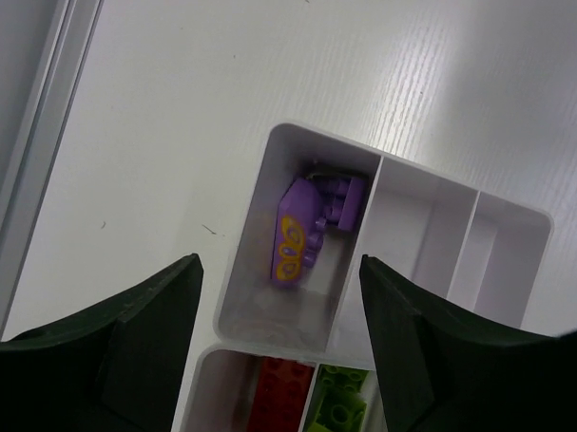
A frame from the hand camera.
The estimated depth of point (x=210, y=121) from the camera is 0.295 metres.
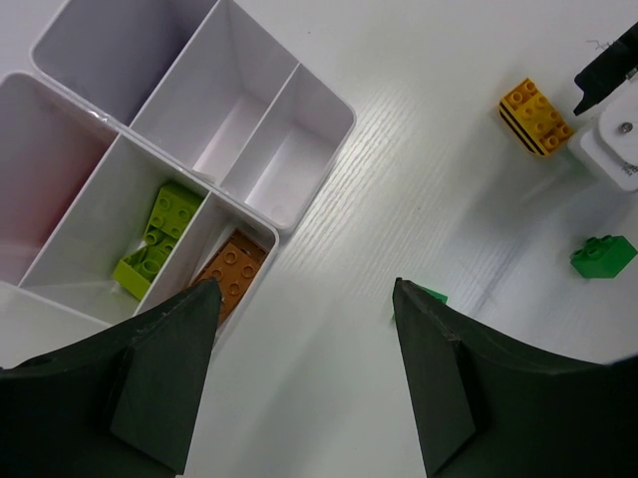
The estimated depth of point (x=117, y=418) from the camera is 0.077 metres.
